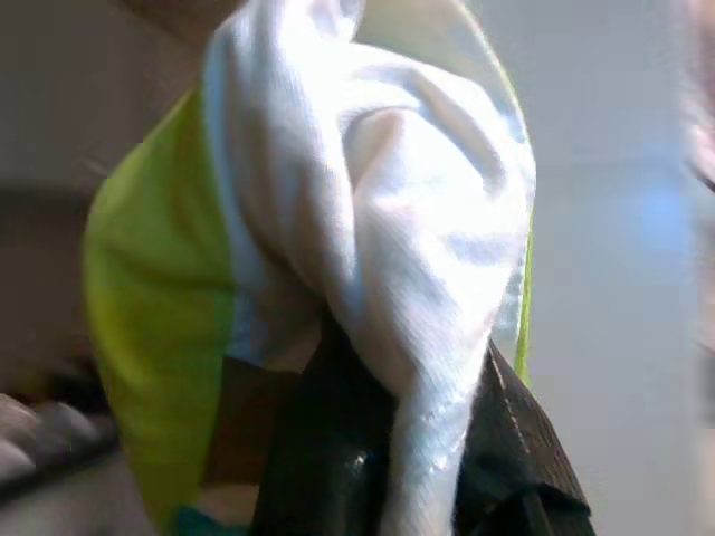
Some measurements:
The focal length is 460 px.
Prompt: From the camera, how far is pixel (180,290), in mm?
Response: 98 millimetres

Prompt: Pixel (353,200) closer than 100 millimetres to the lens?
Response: yep

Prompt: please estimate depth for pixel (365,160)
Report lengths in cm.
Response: 6.9 centimetres

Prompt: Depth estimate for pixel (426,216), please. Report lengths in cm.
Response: 6.1 centimetres

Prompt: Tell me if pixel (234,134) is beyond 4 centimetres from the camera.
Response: yep

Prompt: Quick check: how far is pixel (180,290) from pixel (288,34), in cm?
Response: 5.7 centimetres

